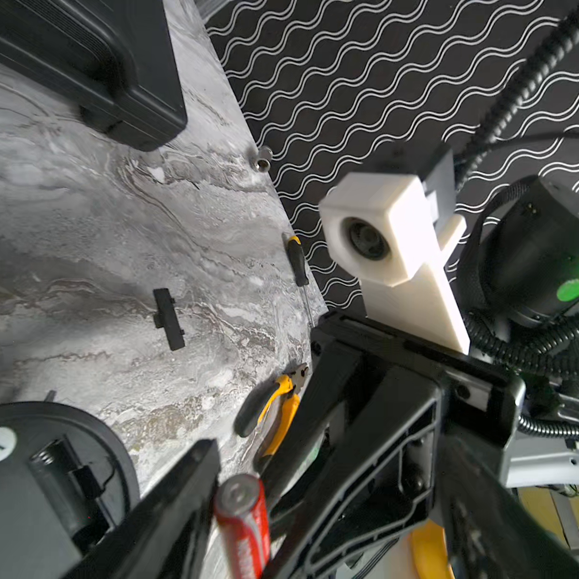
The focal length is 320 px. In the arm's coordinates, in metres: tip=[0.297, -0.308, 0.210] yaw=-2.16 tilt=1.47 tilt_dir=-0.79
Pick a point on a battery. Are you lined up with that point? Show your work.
Battery: pixel (239, 497)
Where the gripper would land if lowered straight down: (29, 531)
Error right in the image: about -0.014 m, after correcting for the viewing angle (in raw pixels, the point is right of the landing spot)
Error up in the image: about -0.010 m, after correcting for the viewing angle (in raw pixels, the point is above the landing spot)
Image right, in the arm's axes = (cos(yaw), sin(yaw)) = (cos(-2.16), sin(-2.16)) = (-0.556, -0.831)
Image up, in the arm's axes = (-sin(yaw), cos(yaw)) = (0.831, -0.556)
Move = error right * image right + error up * image up = -0.014 * (-0.556, -0.831) + (-0.010) * (0.831, -0.556) = (-0.001, 0.017) m
Target = tip + move = (0.297, -0.308) + (-0.001, 0.017) = (0.296, -0.291) m
Length of the move = sqrt((-0.001)^2 + 0.017^2) = 0.017 m
Lined up (within 0.02 m)? 0.017 < 0.02, so yes
